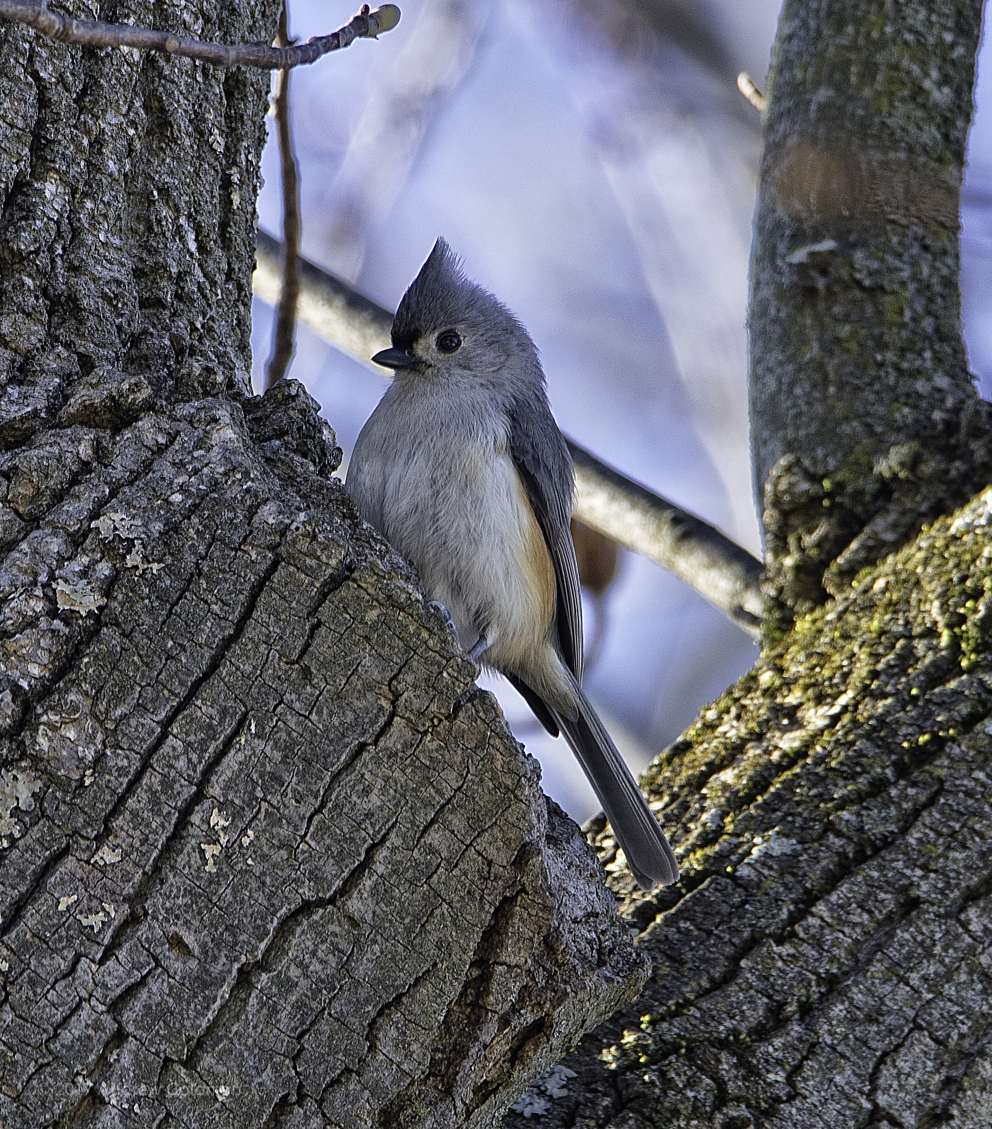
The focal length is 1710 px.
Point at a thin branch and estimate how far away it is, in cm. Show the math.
Pixel: (591, 476)
Endpoints: (258, 254), (758, 602)
Apparent size = √((758 − 258)² + (602 − 254)²) = 609 px
Actual size ≈ 15.2 cm
Distance = focal length × actual size / apparent size = 1710 × 15.2 / 609 = 42.7 cm
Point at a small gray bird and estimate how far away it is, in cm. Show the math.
Pixel: (491, 520)
Endpoints: (410, 289), (644, 885)
Apparent size = √((644 − 410)² + (885 − 289)²) = 640 px
Actual size ≈ 14.1 cm
Distance = focal length × actual size / apparent size = 1710 × 14.1 / 640 = 37.7 cm
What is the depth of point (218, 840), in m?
0.253
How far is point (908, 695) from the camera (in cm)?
32.9
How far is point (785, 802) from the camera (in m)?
0.322
